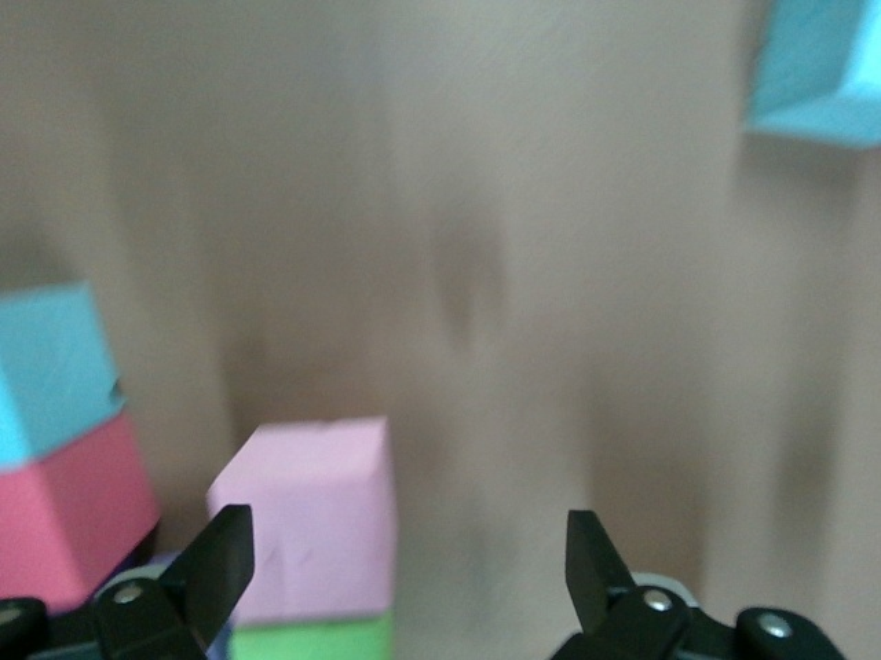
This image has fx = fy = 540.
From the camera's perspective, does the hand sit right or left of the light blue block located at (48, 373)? Right.
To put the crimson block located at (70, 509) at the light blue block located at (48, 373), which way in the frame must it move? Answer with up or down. Up.
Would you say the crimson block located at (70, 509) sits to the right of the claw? No.
